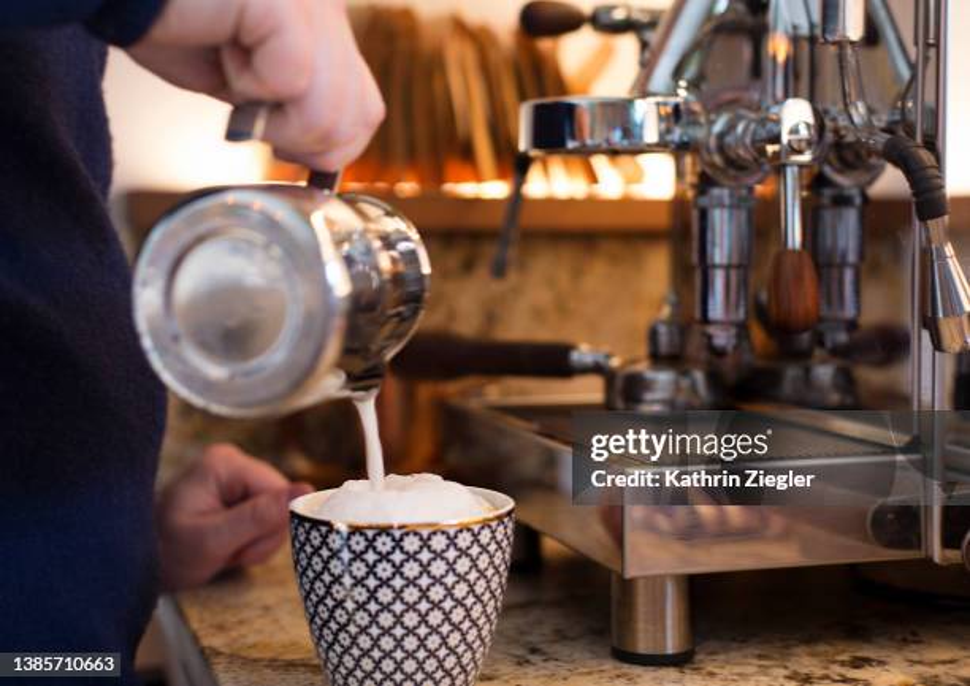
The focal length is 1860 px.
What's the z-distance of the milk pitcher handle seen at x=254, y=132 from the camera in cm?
68.4 cm
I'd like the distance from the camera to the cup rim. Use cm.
77.4 cm
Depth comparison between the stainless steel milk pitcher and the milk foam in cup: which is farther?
the milk foam in cup
